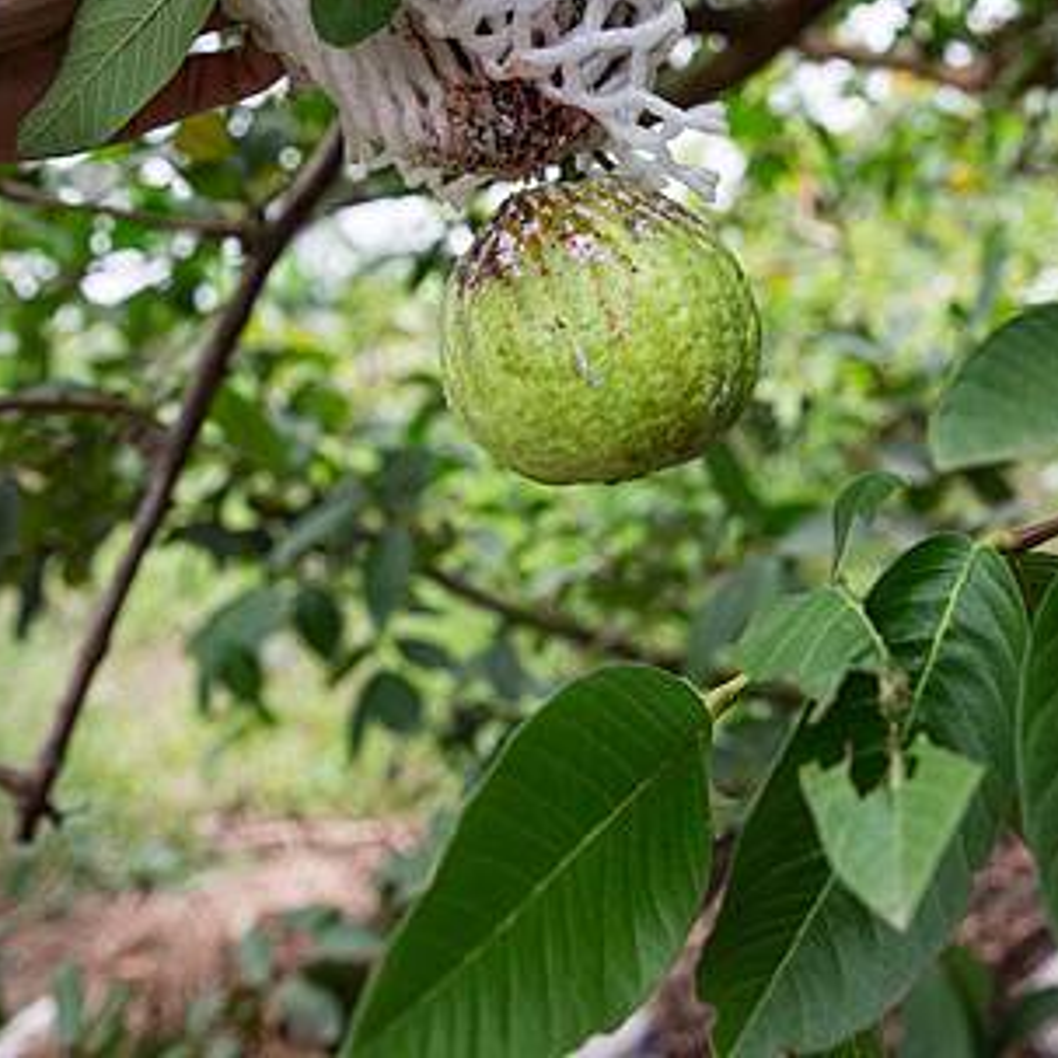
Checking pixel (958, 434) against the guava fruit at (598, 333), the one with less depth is pixel (958, 434).
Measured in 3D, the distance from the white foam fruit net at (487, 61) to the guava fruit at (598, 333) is seventy-three millimetres.
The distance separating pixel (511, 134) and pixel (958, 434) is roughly one hundred ninety-six millimetres.
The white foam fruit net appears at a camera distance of six hundred fifty-five millimetres.
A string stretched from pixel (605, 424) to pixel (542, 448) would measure eighteen millimetres.
